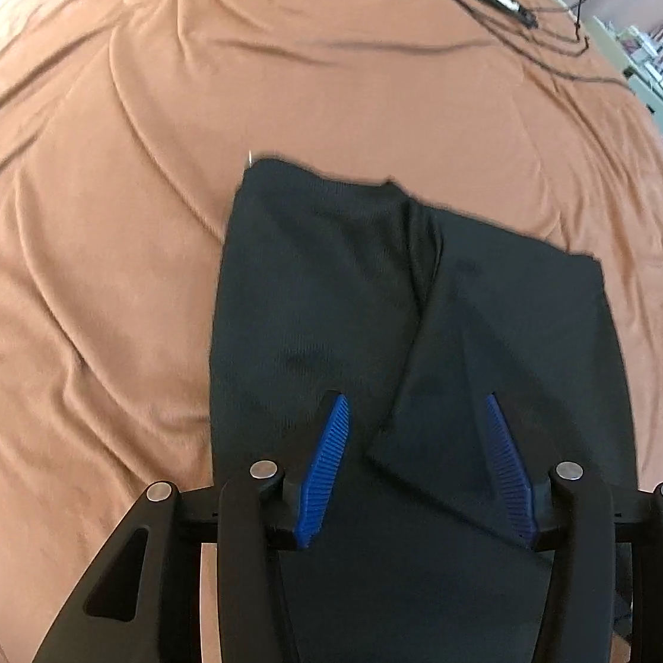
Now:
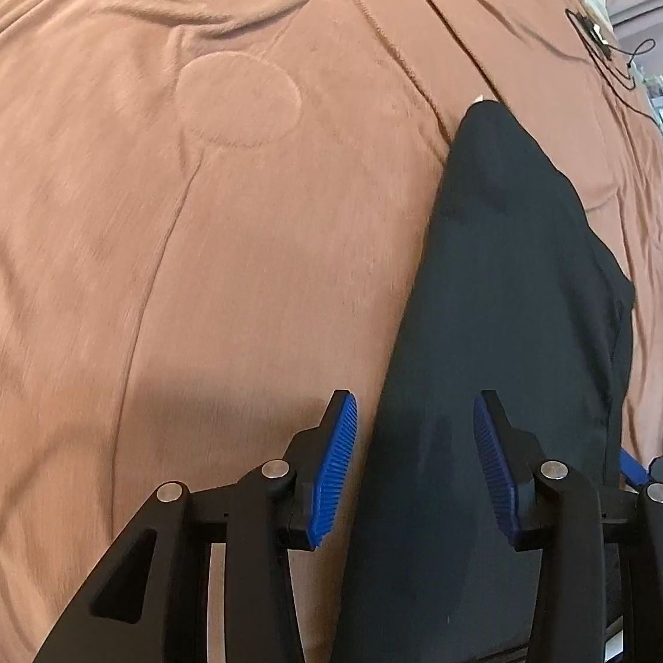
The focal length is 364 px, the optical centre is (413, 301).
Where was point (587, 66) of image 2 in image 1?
[487, 48]
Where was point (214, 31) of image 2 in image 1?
out of view
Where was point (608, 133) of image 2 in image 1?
[542, 131]
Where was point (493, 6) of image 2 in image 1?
[272, 45]
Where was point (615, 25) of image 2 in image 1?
out of view
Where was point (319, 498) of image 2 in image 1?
on the gripper
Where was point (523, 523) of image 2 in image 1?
on the gripper
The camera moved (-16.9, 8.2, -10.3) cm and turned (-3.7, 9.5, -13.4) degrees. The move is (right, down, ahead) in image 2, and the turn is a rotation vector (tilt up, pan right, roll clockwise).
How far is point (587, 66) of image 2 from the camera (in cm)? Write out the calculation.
Match in image 1: (487, 48)
Lens distortion: too large to triangulate
Depth by eye ≈ 42.0 cm
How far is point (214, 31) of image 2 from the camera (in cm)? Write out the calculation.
Match in image 1: out of view, so can't triangulate
Depth by eye ≈ 10.3 cm
